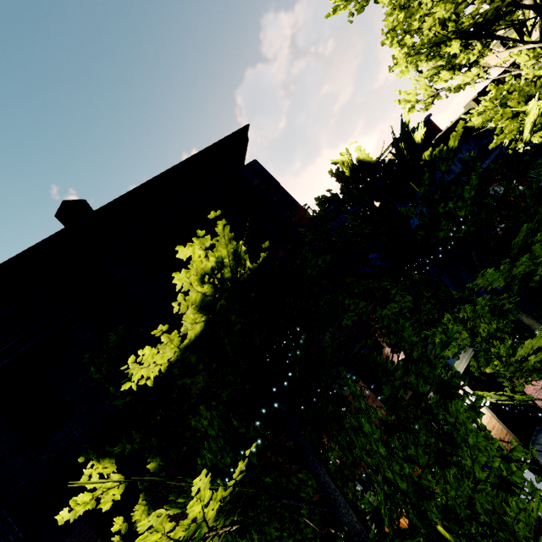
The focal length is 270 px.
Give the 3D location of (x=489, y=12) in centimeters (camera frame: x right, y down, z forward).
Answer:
(685, -812, 851)

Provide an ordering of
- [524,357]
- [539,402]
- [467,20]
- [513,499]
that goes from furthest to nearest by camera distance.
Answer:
[539,402] > [467,20] > [524,357] > [513,499]

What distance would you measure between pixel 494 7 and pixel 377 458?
12.8m

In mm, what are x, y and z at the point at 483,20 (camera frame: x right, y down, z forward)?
(6929, -8174, 8852)

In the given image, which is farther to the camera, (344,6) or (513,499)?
(344,6)

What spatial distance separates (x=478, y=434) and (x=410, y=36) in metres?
12.3

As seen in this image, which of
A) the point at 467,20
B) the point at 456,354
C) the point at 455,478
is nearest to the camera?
the point at 455,478

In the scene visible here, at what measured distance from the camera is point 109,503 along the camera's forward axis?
3.30 metres

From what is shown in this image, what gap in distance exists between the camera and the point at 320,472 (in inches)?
165

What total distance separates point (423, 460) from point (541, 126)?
531 centimetres

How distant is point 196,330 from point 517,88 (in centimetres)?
1299

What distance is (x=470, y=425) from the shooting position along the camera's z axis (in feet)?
10.2

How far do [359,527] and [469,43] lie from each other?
47.6 feet

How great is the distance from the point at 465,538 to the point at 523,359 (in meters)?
5.76

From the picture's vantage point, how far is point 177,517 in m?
6.14

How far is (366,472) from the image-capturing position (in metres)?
4.78

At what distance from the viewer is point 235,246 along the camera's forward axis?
3.86 meters

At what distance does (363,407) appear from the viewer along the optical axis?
3.70m

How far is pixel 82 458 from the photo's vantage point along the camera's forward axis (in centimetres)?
337

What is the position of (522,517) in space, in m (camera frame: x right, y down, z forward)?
(2.69, 2.63, 2.90)

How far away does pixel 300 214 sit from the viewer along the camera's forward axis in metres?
9.04

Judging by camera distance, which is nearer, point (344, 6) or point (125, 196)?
point (125, 196)

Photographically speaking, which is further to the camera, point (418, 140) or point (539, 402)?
point (539, 402)
